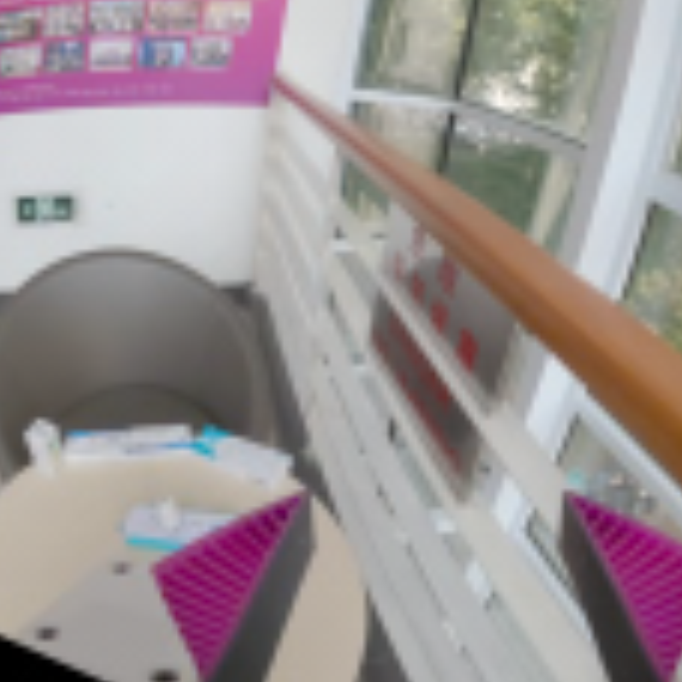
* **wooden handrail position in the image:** [613, 355]
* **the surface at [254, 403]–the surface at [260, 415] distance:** 0.04 m
